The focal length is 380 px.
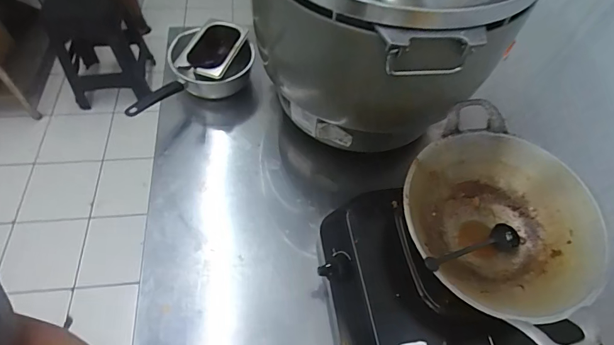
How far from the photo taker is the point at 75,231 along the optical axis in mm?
1728

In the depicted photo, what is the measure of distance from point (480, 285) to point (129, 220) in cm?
159.1

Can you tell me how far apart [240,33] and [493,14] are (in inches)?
23.89

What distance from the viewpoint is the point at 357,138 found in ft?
2.410

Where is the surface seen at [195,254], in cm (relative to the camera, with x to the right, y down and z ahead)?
(-20.4, 15.0, 69.5)

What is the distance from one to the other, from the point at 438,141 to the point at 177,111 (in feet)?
2.127

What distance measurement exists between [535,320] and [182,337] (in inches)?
20.12

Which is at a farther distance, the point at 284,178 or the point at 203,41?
the point at 203,41

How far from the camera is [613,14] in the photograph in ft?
2.340

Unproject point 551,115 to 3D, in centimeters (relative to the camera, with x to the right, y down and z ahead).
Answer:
(59.8, -13.9, 92.4)

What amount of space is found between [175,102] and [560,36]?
917 mm

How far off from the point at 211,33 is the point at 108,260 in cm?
122.8

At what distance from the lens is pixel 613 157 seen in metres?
0.760

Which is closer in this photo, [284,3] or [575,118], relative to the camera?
[284,3]

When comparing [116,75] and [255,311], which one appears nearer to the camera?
[255,311]

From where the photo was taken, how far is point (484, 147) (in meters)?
0.592

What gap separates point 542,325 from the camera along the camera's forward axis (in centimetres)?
45.2

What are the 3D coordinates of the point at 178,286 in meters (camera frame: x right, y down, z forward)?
(-0.225, 0.199, 0.661)

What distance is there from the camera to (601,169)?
2.601ft

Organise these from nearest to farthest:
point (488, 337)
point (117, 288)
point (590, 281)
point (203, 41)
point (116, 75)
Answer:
1. point (590, 281)
2. point (488, 337)
3. point (203, 41)
4. point (117, 288)
5. point (116, 75)

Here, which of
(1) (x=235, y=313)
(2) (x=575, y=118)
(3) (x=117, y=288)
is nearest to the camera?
(1) (x=235, y=313)

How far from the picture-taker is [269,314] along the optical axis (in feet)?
2.089

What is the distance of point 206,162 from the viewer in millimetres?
818
